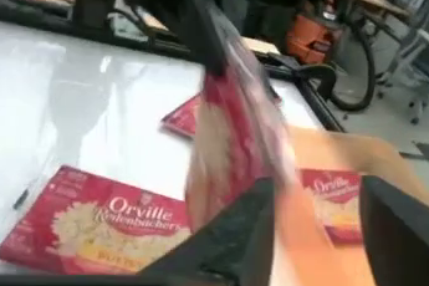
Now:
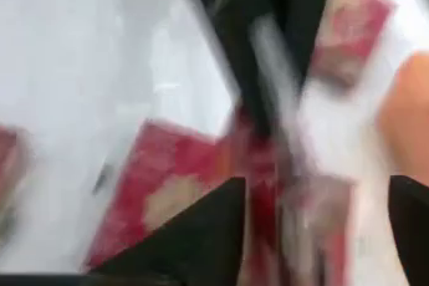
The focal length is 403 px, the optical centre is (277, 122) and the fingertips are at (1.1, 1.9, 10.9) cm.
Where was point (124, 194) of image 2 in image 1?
[39, 210]
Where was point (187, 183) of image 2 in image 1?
[90, 206]
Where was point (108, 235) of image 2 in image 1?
[19, 236]
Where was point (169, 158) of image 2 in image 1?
[78, 190]
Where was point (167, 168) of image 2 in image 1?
[75, 196]
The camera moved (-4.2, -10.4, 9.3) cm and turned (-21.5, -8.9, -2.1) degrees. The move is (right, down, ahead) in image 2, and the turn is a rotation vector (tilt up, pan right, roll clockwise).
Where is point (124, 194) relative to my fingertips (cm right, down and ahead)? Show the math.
In image 1: (39, 210)
Lens distortion: small
Corrected for the turn = (39, 210) rotated by (21.5, 8.9, 2.1) degrees = (118, 49)
Shift in y = 49 − 194 = -145 px
Pixels from centre = 49 − 122 = -73 px
Depth = (focal length × move down − pixels from centre × move ahead) ÷ shift = (403 × (-10.4) − (-73) × 9.3) ÷ (-145) = (-4191.2 − (-678.9)) ÷ (-145) = -3512.3 ÷ (-145) = 24.2 cm
Right of the camera = (x − centre x) × depth ÷ focal length = (124 − 277) × 24.2 ÷ 403 = -9.2 cm
Down from the camera = (y − centre y) × depth ÷ focal length = (194 − 122) × 24.2 ÷ 403 = 4.3 cm
From the fingertips = (right, down, depth) − fingertips = (-9.2, 4.3, 24.2) − (1.1, 1.9, 10.9) = (-10.3, 2.4, 13.3) cm
Between the fingers? no
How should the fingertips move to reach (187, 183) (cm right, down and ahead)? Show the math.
In image 1: (90, 206)
Lens distortion: small
Corrected for the turn = (90, 206) rotated by (21.5, 8.9, 2.1) degrees = (163, 47)
Shift in y = 47 − 183 = -136 px
Pixels from centre = 47 − 122 = -75 px
Depth = (focal length × move down − pixels from centre × move ahead) ÷ shift = (403 × (-10.4) − (-75) × 9.3) ÷ (-136) = (-4191.2 − (-697.5)) ÷ (-136) = -3493.7 ÷ (-136) = 25.7 cm
Right of the camera = (x − centre x) × depth ÷ focal length = (187 − 277) × 25.7 ÷ 403 = -5.7 cm
Down from the camera = (y − centre y) × depth ÷ focal length = (183 − 122) × 25.7 ÷ 403 = 3.9 cm
From the fingertips = (right, down, depth) − fingertips = (-5.7, 3.9, 25.7) − (1.1, 1.9, 10.9) = (-6.8, 2.0, 14.8) cm
Between the fingers? no
